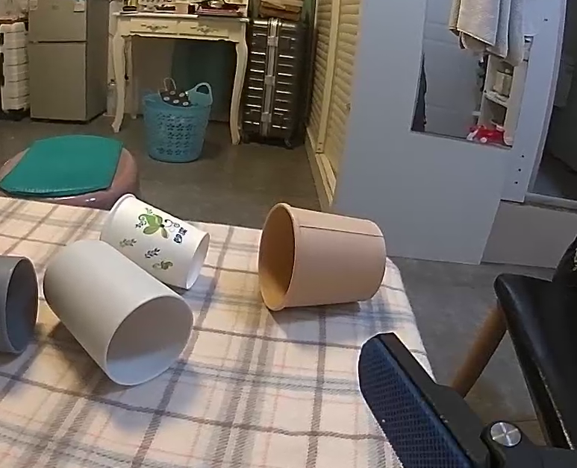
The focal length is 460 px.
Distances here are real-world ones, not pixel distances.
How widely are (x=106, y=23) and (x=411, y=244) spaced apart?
2.23 m

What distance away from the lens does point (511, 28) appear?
120.9 centimetres

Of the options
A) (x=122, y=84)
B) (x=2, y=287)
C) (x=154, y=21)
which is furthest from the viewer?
(x=122, y=84)

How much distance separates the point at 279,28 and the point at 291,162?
28.04 inches

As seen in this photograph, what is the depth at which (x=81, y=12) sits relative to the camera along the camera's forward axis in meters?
2.23

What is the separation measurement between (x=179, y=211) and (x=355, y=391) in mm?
1460

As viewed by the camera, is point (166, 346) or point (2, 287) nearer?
point (2, 287)

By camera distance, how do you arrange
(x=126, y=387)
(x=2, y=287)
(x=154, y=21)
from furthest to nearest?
(x=154, y=21) > (x=126, y=387) > (x=2, y=287)

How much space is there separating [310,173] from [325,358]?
1.96 m

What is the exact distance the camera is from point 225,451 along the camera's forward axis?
0.831ft

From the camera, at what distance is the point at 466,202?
151.8cm

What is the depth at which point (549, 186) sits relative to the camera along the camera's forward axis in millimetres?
1697

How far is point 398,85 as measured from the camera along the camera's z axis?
4.380 feet

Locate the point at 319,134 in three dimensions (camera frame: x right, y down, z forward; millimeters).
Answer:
(156, -469, 2175)

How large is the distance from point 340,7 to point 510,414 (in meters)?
1.68

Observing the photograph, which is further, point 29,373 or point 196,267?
point 196,267

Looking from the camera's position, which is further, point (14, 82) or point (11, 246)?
point (14, 82)

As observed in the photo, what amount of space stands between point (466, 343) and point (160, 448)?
3.829 feet

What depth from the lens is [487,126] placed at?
144.0 cm

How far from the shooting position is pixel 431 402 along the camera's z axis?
8.8cm

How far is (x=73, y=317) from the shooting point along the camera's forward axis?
28.1 cm

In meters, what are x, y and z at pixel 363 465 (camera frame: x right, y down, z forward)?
(0.053, 0.142, 0.259)

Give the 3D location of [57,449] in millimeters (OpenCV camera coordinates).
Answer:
(-127, 131, 224)
